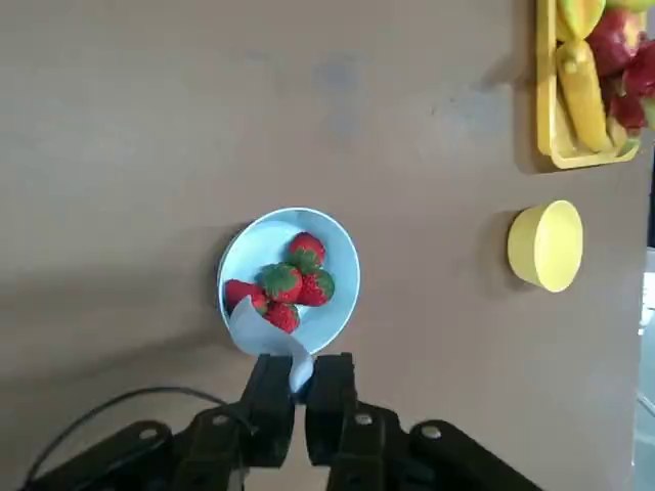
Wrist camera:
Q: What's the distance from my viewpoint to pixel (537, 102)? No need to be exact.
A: 52 cm
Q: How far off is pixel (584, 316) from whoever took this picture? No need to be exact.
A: 66 cm
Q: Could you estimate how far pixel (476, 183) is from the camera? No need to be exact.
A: 48 cm
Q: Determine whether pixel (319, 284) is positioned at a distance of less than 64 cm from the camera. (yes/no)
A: Yes
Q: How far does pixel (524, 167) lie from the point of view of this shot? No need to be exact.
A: 53 cm
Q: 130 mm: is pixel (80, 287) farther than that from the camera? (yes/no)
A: Yes
